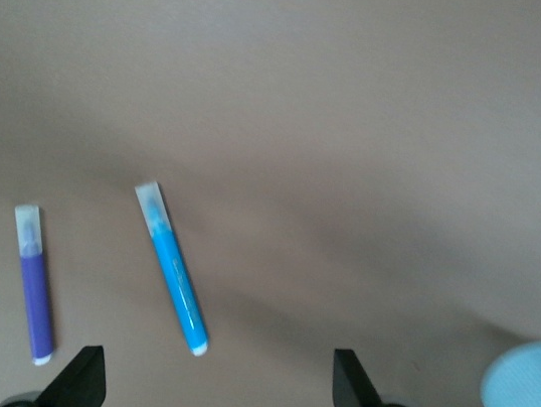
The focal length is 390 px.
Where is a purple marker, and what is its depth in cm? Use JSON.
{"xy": [35, 295], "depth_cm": 29.3}
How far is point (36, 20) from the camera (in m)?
0.242
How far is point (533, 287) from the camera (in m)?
0.261
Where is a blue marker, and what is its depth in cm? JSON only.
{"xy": [174, 271], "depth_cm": 27.6}
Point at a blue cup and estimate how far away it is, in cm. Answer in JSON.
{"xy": [528, 386], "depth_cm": 28.0}
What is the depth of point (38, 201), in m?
0.280
